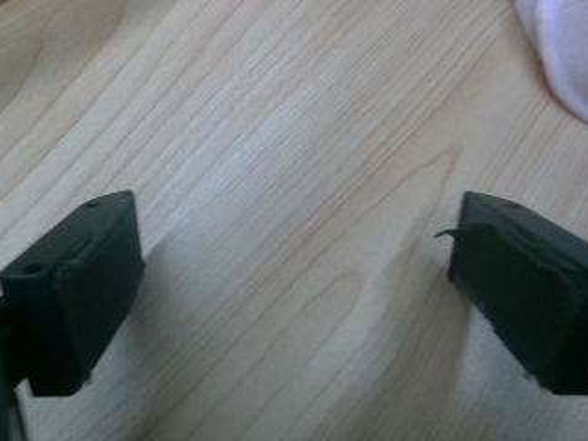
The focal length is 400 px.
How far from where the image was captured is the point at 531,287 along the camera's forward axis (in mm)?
72

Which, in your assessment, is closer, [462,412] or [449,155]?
[462,412]

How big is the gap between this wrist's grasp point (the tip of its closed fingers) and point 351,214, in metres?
0.01

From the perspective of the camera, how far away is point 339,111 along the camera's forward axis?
123 millimetres

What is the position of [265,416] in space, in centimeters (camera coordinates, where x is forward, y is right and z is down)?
(8.8, -0.6, 4.3)

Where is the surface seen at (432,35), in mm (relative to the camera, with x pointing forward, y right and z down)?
(138, 47, -63)

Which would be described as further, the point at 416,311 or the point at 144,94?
the point at 144,94

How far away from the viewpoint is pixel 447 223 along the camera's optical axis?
0.361ft

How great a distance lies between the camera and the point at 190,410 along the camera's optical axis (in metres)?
0.09

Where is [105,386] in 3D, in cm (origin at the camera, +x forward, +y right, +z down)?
(8.8, -4.3, 3.8)

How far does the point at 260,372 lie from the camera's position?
91 mm

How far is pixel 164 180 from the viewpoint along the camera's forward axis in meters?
0.11

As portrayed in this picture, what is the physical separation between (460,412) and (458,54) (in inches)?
4.30

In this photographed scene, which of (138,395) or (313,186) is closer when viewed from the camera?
(138,395)

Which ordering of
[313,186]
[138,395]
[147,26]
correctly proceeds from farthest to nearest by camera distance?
[147,26] > [313,186] > [138,395]

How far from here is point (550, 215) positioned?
0.370 feet

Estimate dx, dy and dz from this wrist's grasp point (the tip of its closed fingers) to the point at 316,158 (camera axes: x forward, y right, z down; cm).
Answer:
(0.4, 0.4, -2.0)

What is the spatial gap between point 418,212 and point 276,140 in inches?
1.76

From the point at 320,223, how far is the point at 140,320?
5.2 cm

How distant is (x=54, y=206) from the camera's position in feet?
0.34

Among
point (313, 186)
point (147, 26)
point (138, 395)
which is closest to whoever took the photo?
point (138, 395)

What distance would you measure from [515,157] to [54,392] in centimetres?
12.7

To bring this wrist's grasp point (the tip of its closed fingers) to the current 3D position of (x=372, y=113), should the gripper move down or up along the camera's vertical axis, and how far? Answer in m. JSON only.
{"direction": "up", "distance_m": 0.035}

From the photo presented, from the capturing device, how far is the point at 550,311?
68 mm

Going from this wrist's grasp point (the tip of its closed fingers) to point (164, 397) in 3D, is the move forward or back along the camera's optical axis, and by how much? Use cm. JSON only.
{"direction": "back", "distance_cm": 2.4}

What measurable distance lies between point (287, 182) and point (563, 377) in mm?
73
